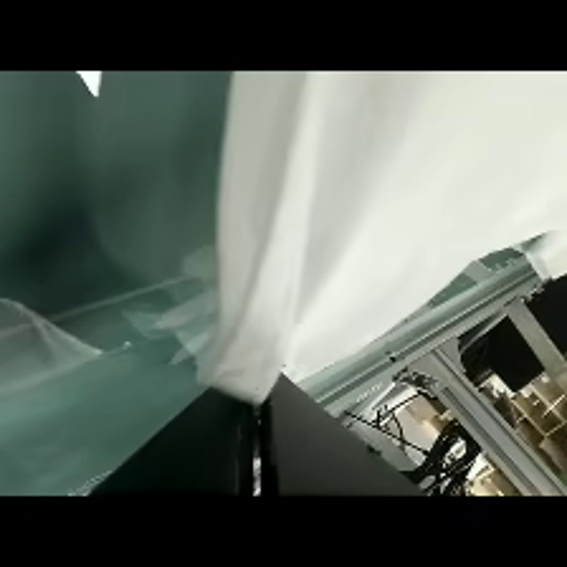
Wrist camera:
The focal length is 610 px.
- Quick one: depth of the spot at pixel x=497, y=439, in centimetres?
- 45.0 centimeters.
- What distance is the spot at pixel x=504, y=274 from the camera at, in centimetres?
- 55.7 centimeters.
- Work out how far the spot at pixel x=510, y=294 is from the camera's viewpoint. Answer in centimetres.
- 57.9 centimeters.
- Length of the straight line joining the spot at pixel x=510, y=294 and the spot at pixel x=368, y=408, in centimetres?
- 18.0 centimeters.
